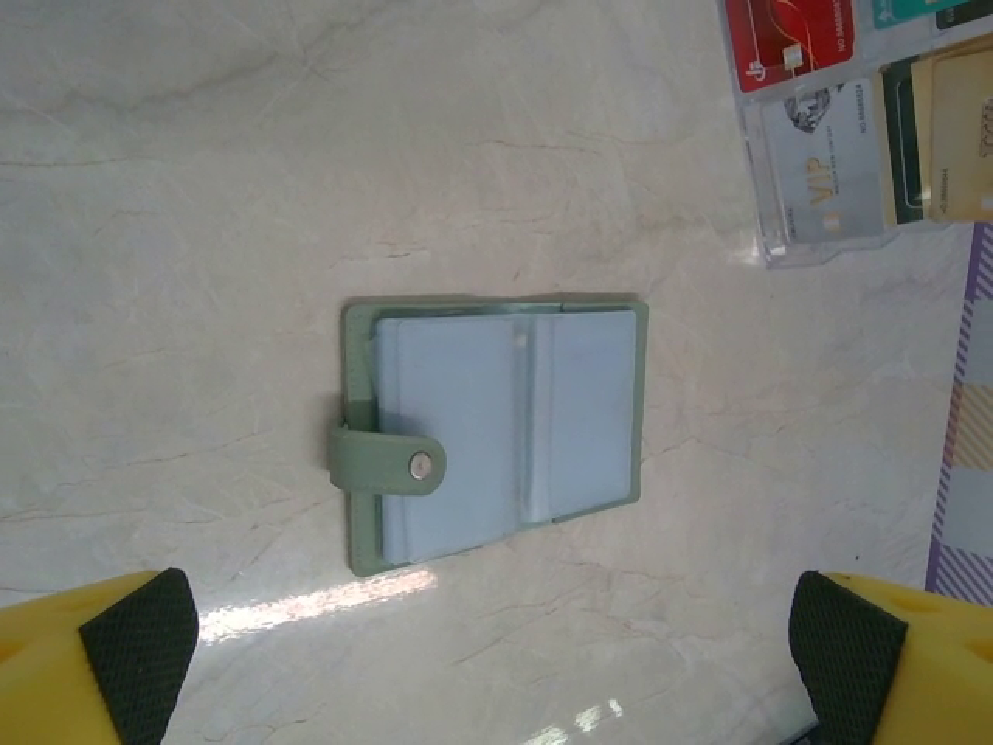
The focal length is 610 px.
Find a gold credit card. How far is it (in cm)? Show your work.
Pixel: (959, 78)
Opposite edges: (961, 55), (961, 221)
Span in pixels = 221 − 55 = 166 px
Real span ≈ 8.5 cm
Depth = focal length × real span / span in pixels = 610 × 8.5 / 166 = 31.2 cm
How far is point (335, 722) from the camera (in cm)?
23.9
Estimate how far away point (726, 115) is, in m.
0.334
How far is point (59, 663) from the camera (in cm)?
6.6
